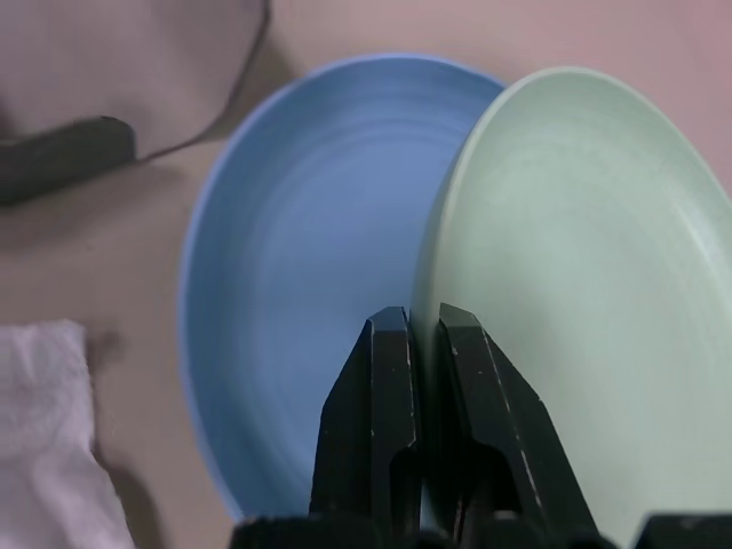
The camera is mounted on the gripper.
Input: Give an estimate of the distance between the spot at 317,357 and the spot at 448,230. I need it in cm. Round it.
Output: 8 cm
Input: For the log: distance between the spot at 645,199 and the spot at 528,349 (cm)? Round it.
Output: 9 cm
Input: Find the distance between the spot at 317,357 and the camera. I need it in cm. Round it.
Output: 15 cm
Input: Where along the depth axis is the spot at 685,189, counting from the camera (cm)? Round it.
Output: 18 cm
Input: In three-dimensional space, how far apart are the spot at 81,471 and the spot at 685,189 (cm)? Round it.
Output: 23 cm
Input: Which is further off, the spot at 448,230 or the spot at 122,280?
Output: the spot at 122,280
